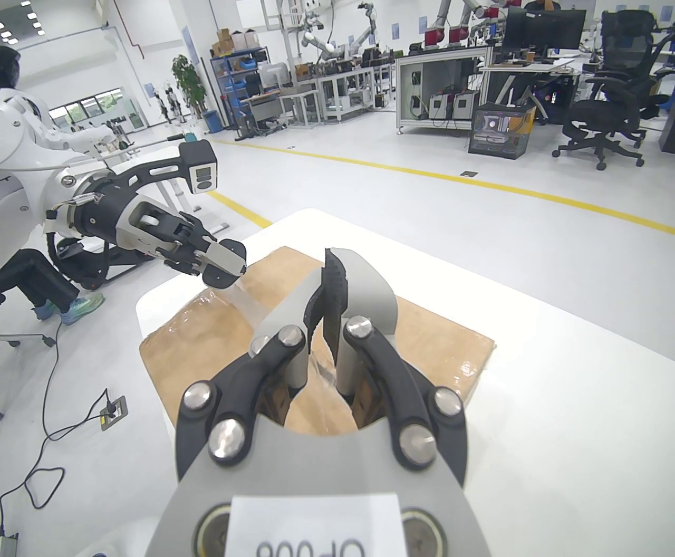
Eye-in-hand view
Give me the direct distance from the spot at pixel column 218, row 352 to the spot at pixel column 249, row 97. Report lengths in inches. ~226.0 in
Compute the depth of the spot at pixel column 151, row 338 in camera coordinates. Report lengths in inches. It's roughly 12.1 in from the lens.
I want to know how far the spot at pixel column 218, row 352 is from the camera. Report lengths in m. It's 0.267 m away.
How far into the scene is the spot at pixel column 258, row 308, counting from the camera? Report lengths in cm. Its depth is about 30.2 cm.
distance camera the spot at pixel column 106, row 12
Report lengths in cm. 444.6 cm.
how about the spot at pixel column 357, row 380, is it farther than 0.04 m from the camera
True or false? True
